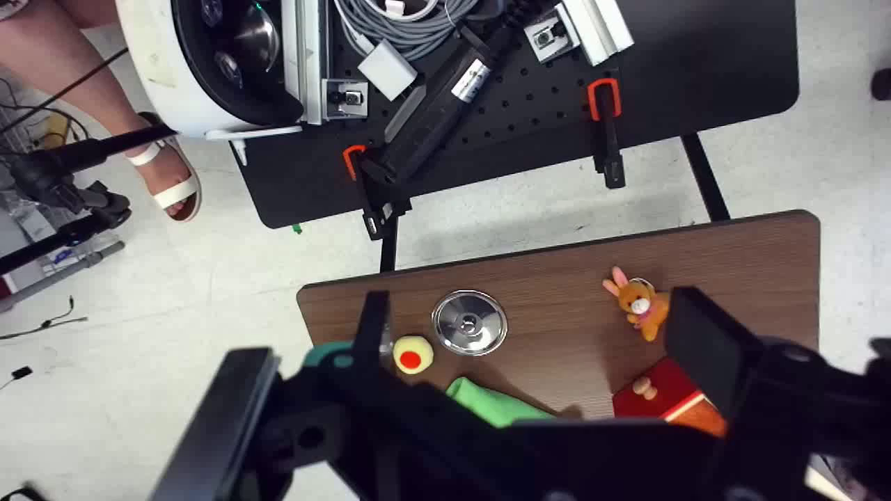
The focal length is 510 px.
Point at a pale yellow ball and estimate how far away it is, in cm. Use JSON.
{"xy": [414, 351], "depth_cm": 66.5}
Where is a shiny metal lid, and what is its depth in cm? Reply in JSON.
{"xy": [470, 323], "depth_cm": 66.2}
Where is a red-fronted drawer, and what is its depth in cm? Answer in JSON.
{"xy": [665, 383], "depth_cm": 59.2}
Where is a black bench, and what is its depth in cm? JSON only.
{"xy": [709, 69], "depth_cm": 50.6}
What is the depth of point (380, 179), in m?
0.575
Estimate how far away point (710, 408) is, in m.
0.568
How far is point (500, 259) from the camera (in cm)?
62.9
